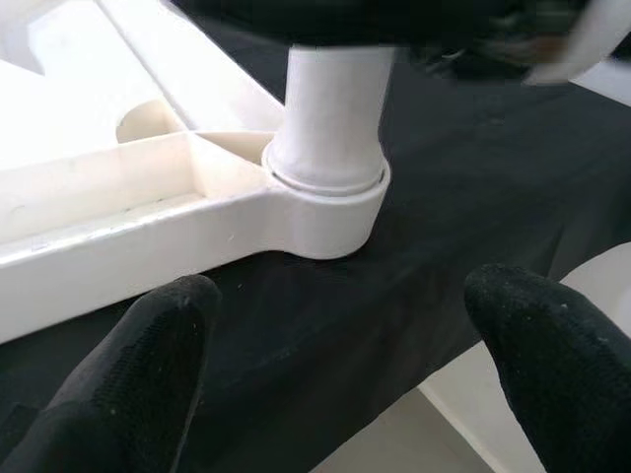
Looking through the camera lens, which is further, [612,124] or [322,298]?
[612,124]

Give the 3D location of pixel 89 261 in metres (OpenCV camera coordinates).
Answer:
(-0.081, 0.009, 0.141)

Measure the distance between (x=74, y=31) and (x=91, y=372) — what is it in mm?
284

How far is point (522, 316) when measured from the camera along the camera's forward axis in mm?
79

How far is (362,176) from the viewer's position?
177mm

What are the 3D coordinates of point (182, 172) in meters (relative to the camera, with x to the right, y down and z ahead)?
(-0.057, -0.027, 0.171)

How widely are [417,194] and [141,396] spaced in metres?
0.195

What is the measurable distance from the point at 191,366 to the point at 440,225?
0.166 m

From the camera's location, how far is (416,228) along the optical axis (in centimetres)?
20.9

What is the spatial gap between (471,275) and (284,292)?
8.9cm

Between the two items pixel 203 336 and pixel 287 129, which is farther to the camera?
pixel 287 129

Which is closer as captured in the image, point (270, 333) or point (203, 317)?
point (203, 317)

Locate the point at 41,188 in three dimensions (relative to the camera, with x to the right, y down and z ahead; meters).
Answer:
(-0.106, -0.019, 0.153)

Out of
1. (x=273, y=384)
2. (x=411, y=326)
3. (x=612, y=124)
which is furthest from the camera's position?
(x=612, y=124)

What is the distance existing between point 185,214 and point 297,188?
0.047 meters

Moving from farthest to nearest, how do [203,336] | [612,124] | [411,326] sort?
[612,124] > [411,326] > [203,336]

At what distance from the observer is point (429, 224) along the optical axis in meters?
0.213

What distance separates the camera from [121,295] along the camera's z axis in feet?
0.504

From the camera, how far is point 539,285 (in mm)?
82

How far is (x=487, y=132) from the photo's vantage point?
298mm

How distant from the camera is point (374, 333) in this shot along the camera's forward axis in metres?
0.178

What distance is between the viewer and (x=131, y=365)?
0.214 ft

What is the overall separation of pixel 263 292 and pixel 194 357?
0.088 metres
